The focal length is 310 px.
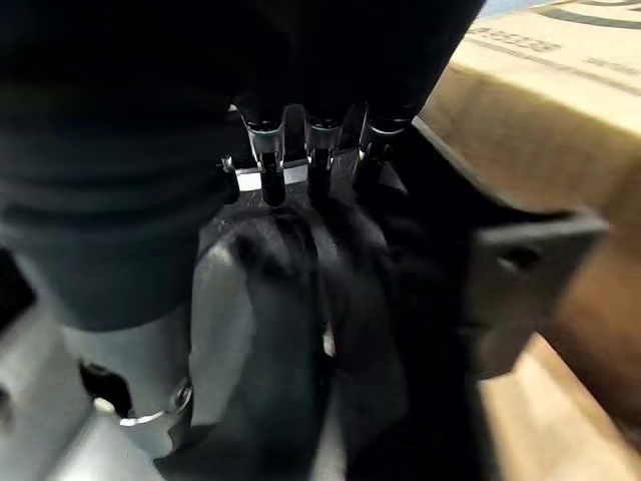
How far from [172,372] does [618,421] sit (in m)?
0.148

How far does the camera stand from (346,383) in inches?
3.98

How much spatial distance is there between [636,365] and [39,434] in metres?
0.205

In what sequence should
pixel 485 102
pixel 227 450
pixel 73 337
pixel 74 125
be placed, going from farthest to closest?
pixel 485 102 → pixel 227 450 → pixel 73 337 → pixel 74 125

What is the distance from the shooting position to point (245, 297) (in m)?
0.129

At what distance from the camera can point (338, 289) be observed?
0.389ft

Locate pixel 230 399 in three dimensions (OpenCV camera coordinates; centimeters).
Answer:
(-2.5, 4.8, 10.7)

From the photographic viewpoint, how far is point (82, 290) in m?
0.060

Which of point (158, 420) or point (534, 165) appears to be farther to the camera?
point (534, 165)

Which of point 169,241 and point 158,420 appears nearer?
point 169,241

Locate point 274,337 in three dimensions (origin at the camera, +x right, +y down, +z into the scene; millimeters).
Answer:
(-11, 29, 115)

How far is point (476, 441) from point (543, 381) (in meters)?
0.065

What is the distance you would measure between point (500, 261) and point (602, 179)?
0.248ft

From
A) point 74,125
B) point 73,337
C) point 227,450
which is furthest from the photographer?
point 227,450

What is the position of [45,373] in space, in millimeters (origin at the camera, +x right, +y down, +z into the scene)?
(-105, 47, 128)

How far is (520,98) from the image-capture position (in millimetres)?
122

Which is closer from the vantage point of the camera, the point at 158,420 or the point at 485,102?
the point at 158,420

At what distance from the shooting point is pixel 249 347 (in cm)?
11.6

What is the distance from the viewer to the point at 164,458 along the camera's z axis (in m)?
0.097

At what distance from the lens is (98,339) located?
2.66 inches

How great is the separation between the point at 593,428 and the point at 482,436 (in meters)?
0.067

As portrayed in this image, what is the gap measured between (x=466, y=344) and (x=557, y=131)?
3.56 inches

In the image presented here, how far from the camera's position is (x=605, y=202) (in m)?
0.099
